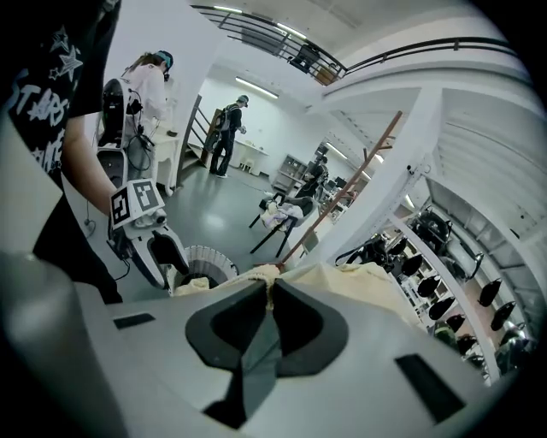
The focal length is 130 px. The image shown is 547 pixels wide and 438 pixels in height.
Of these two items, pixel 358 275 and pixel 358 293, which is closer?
pixel 358 293

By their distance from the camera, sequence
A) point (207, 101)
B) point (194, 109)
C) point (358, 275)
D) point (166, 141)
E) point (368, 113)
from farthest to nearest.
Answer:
point (207, 101) → point (368, 113) → point (194, 109) → point (166, 141) → point (358, 275)

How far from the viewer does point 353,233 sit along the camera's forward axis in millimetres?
939

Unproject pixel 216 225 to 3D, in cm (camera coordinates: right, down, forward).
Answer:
(-69.5, 12.0, 152.4)

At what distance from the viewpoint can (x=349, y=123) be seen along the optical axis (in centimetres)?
263.2

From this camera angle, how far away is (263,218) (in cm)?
124.8

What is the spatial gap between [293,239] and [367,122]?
3.125 meters

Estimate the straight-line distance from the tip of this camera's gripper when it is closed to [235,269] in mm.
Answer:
722

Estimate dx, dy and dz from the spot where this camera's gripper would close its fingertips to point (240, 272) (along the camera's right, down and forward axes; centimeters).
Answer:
(-30.7, 49.8, 107.2)

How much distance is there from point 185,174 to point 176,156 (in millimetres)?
896

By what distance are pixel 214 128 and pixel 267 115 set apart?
204.8 centimetres

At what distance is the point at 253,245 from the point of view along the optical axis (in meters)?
1.570

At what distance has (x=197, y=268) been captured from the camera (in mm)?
826

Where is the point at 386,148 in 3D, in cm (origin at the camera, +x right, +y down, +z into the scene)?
(67.9, -40.2, 57.3)

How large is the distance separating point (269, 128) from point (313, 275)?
4387 mm

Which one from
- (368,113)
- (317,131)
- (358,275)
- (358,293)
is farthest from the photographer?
(317,131)

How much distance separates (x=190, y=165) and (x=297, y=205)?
2240mm

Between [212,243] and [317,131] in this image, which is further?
[317,131]

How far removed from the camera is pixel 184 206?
58.15 inches

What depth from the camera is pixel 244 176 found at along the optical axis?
3459 mm

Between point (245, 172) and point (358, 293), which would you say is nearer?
point (358, 293)

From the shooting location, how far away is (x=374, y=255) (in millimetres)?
770

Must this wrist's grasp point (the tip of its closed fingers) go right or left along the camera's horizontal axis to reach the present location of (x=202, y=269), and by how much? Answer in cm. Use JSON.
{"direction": "left", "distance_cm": 51.2}

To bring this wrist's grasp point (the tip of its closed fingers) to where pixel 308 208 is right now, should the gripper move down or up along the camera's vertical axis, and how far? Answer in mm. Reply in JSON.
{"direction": "up", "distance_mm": 132}

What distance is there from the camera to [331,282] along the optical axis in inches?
11.48

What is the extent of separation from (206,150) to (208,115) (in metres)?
1.691

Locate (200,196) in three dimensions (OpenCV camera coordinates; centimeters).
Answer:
(-111.0, -29.7, 182.3)
